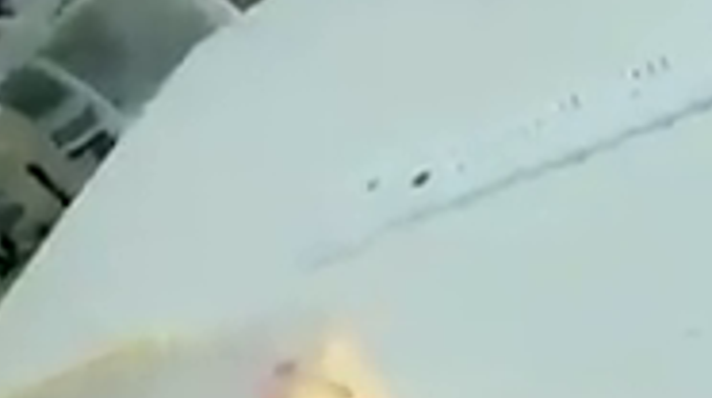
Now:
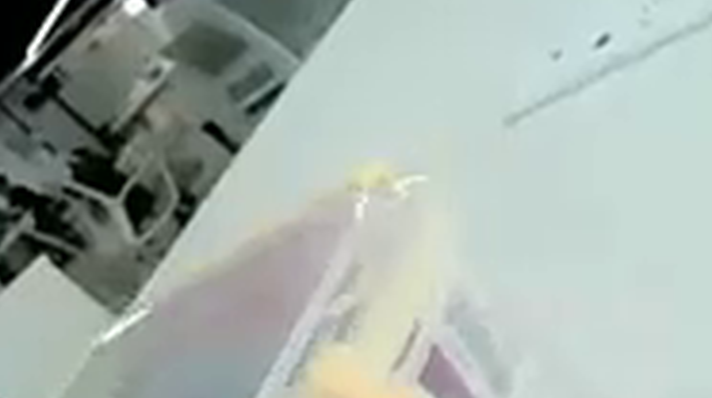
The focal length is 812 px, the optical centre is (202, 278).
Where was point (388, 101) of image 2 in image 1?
[202, 204]
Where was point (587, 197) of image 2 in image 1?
[393, 367]
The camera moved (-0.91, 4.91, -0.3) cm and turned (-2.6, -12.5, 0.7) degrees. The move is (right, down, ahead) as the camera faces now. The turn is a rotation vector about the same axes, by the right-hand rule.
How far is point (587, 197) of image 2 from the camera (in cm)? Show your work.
In image 1: (393, 367)
Lens distortion: too large to triangulate
Depth by eye ≈ 27.6 cm
